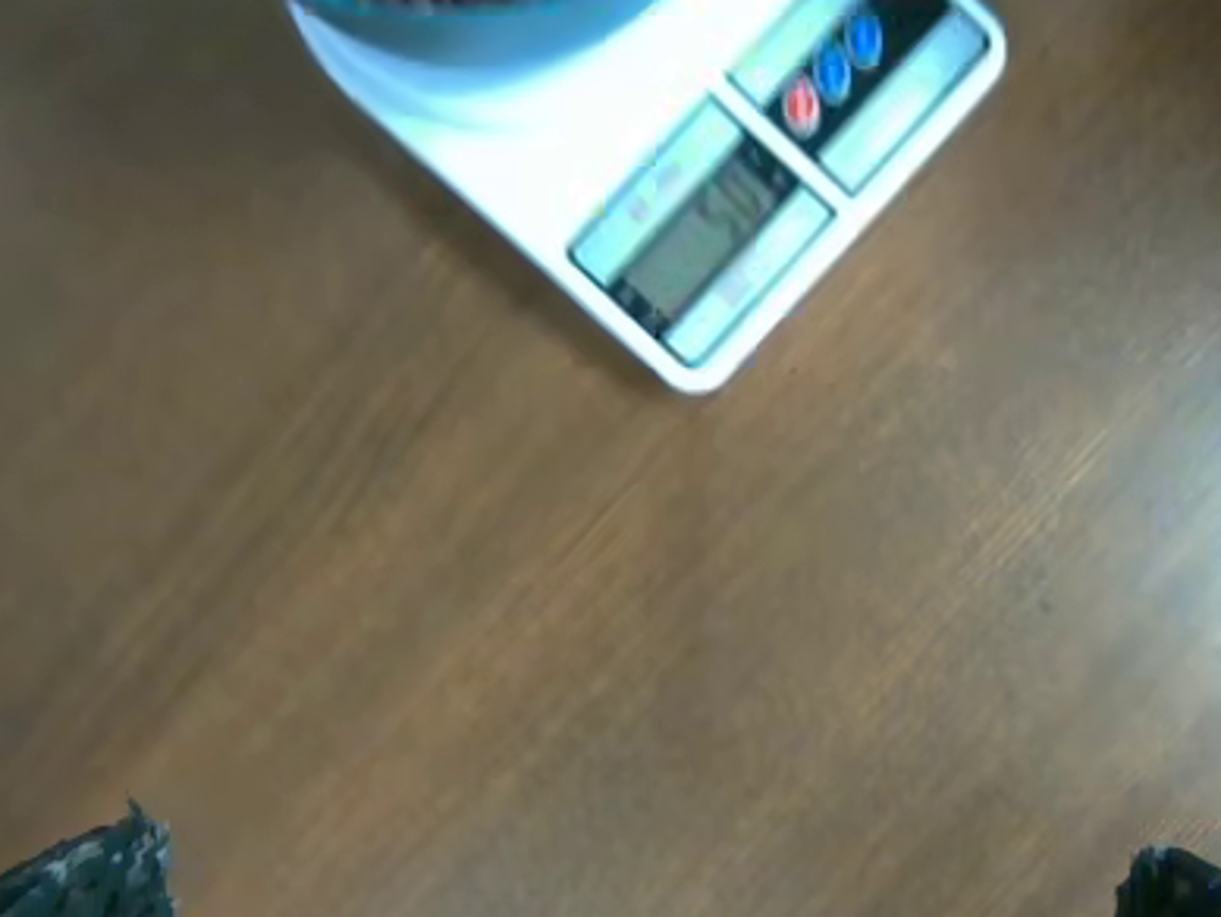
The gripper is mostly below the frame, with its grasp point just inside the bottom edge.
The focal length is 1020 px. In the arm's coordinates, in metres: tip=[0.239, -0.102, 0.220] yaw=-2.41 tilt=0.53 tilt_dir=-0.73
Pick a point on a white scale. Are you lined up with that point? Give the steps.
White scale: at (688, 158)
Where the gripper would land: (701, 691)
Offset right in the image: about -0.005 m
Offset up in the image: about 0.164 m
Image right, in the arm's axes = (cos(yaw), sin(yaw)) = (cos(-2.41), sin(-2.41)) = (-0.744, -0.668)
Image up, in the arm's axes = (-sin(yaw), cos(yaw)) = (0.668, -0.744)
Move = offset right * image right + offset up * image up = -0.005 * (-0.744, -0.668) + 0.164 * (0.668, -0.744) = (0.113, -0.119) m
New position = tip + move = (0.239, -0.102) + (0.113, -0.119) = (0.352, -0.221) m
Length of the move = sqrt(0.113^2 + (-0.119)^2) = 0.164 m
Lined up (within 0.02 m)? 0.164 >= 0.02, so no
